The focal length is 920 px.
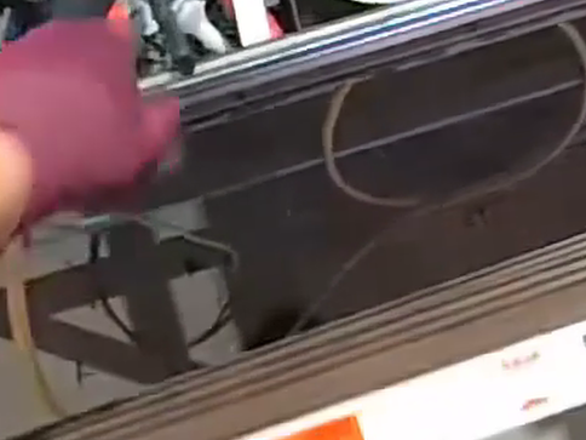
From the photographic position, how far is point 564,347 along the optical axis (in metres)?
0.387

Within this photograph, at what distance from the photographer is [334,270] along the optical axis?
1.453 m

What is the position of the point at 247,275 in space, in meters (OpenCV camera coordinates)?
(-0.070, 0.089, 1.485)

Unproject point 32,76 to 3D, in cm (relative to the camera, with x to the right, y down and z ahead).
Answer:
(-11.6, -6.4, 41.9)

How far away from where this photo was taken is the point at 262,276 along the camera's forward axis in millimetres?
1481

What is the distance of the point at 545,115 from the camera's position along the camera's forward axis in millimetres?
1297

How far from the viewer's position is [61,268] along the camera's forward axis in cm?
141.1

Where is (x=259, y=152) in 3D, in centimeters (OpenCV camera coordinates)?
(-4.7, -10.1, 137.3)

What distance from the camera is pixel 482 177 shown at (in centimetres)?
135.9

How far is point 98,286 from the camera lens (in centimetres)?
140.7

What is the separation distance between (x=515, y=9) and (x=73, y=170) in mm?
455

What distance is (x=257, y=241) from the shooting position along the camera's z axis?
1471 mm

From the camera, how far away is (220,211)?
4.828ft
